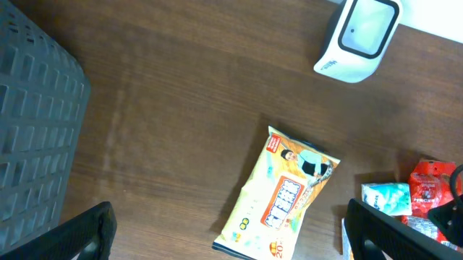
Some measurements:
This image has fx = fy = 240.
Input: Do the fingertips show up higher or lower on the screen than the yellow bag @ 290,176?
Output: lower
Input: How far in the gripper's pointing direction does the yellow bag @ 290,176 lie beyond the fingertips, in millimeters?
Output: 228
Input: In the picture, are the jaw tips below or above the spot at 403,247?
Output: above
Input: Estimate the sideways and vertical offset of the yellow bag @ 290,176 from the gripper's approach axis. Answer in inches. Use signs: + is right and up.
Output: +3.6, -6.1
